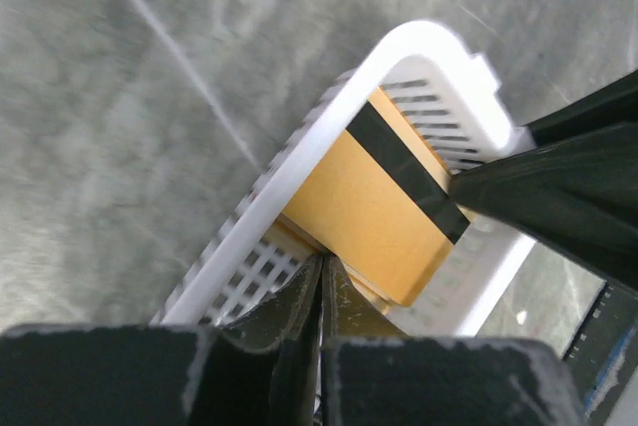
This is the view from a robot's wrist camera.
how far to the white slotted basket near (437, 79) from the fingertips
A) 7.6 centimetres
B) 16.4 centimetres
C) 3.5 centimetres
A)
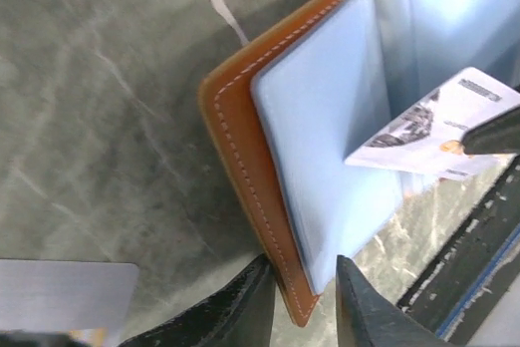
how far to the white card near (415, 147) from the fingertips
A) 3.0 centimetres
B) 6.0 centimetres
B)
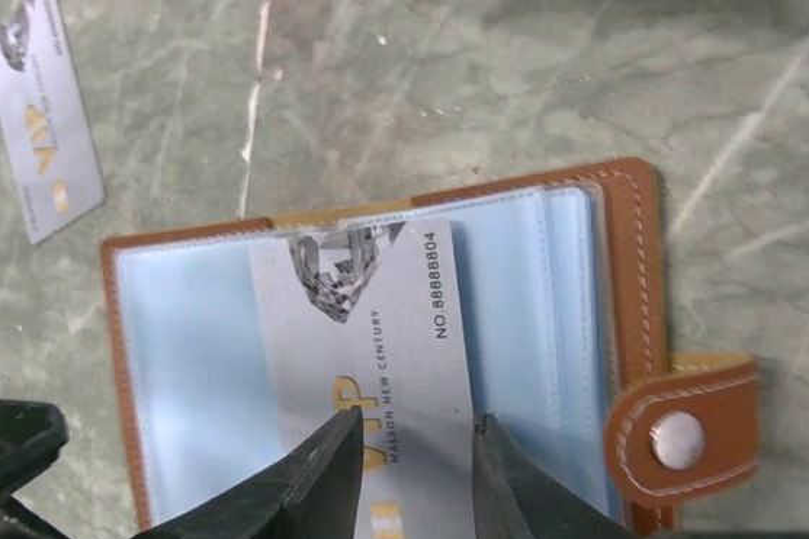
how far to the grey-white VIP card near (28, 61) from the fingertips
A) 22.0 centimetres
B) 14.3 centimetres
A)
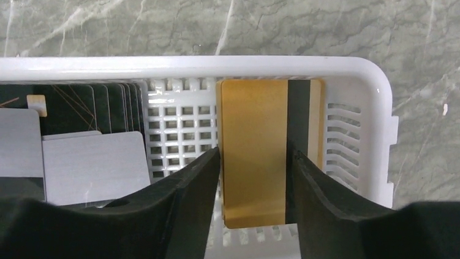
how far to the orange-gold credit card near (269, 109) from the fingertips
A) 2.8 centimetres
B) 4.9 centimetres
A)
